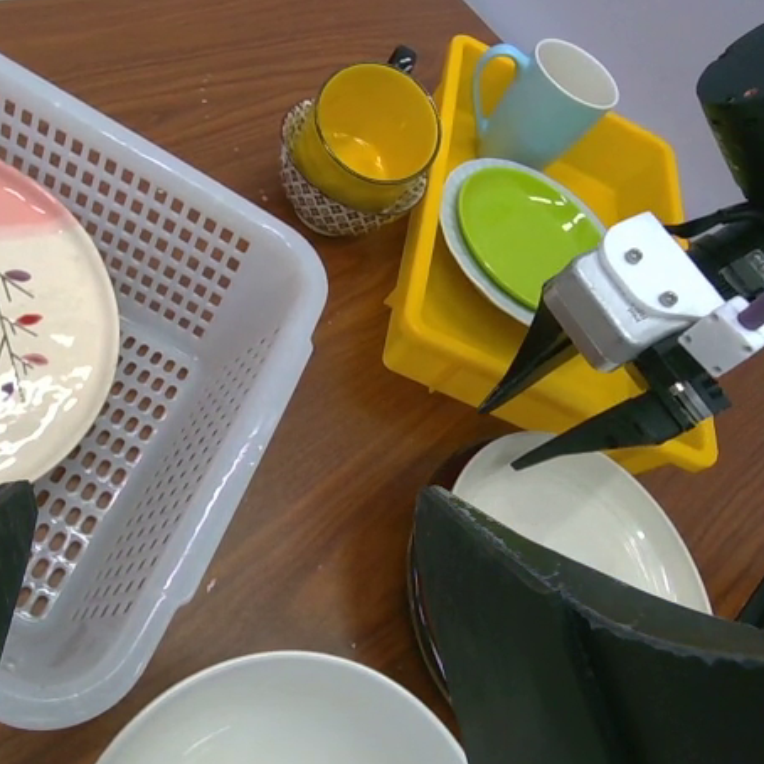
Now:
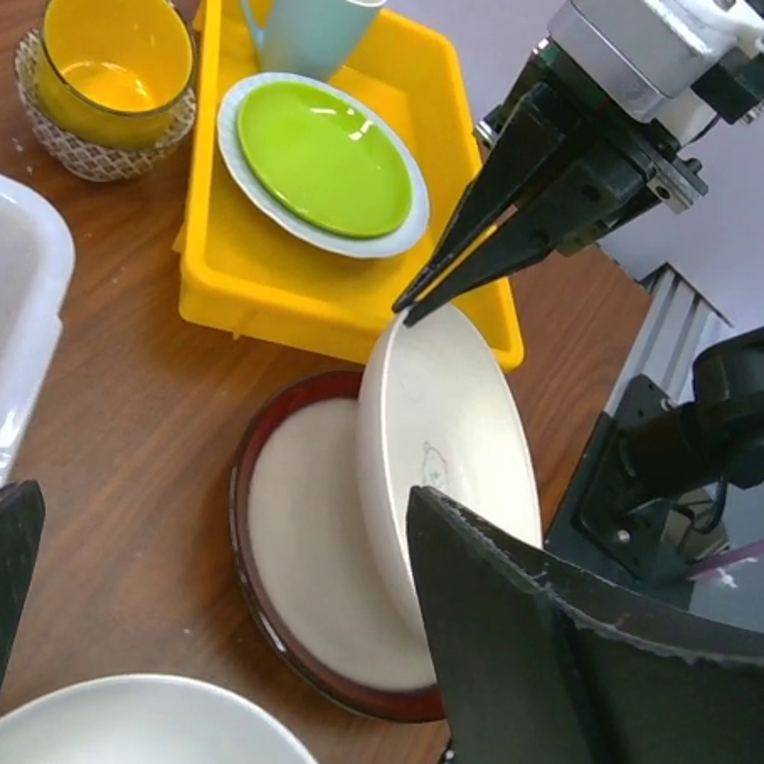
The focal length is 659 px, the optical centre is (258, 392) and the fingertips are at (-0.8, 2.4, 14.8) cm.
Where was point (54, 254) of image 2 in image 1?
[311, 289]
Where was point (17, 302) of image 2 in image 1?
[273, 324]
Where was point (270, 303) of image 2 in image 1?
[473, 362]
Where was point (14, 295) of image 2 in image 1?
[267, 319]
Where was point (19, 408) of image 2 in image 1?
[273, 410]
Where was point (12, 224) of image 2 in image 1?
[279, 259]
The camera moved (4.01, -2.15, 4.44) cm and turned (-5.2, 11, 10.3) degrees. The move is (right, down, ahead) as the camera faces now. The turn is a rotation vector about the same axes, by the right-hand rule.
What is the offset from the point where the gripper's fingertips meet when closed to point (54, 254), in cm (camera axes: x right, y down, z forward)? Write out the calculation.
In image 1: (311, 289)
Lens distortion: small
With the camera's turn undone = (311, 289) rotated by (5.2, -11, -10.3) degrees = (159, 229)
Shift in x = 159 - 54 = 105 px
Pixels from centre = 159 - 258 = -99 px
Depth = (focal length * move right - pixels from centre * move ahead) / shift = (659 * 4.01 - (-99) * 4.44) / 105 = (2642.59 - (-439.56)) / 105 = 3082.15 / 105 = 29.4 cm
Right of the camera = (x - centre x) * depth / focal length = (54 - 258) * 29.4 / 659 = -9.1 cm
Down from the camera = (y - centre y) * depth / focal length = (254 - 392) * 29.4 / 659 = -6.2 cm
Offset = (right, down, depth) - fingertips = (-9.1, -6.2, 29.4) - (-0.8, 2.4, 14.8) = (-8.3, -8.6, 14.6) cm
Between the fingers? no
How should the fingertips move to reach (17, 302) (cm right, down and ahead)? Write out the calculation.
In image 1: (273, 324)
Lens distortion: small
With the camera's turn undone = (273, 324) rotated by (5.2, -11, -10.3) degrees = (127, 271)
Shift in x = 127 - 17 = 110 px
Pixels from centre = 127 - 258 = -131 px
Depth = (focal length * move right - pixels from centre * move ahead) / shift = (659 * 4.01 - (-131) * 4.44) / 110 = (2642.59 - (-581.64)) / 110 = 3224.23 / 110 = 29.3 cm
Right of the camera = (x - centre x) * depth / focal length = (17 - 258) * 29.3 / 659 = -10.7 cm
Down from the camera = (y - centre y) * depth / focal length = (302 - 392) * 29.3 / 659 = -4.0 cm
Offset = (right, down, depth) - fingertips = (-10.7, -4.0, 29.3) - (-0.8, 2.4, 14.8) = (-9.9, -6.4, 14.5) cm
Between the fingers? no
